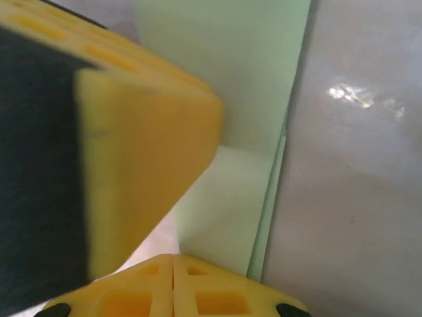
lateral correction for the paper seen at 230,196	right
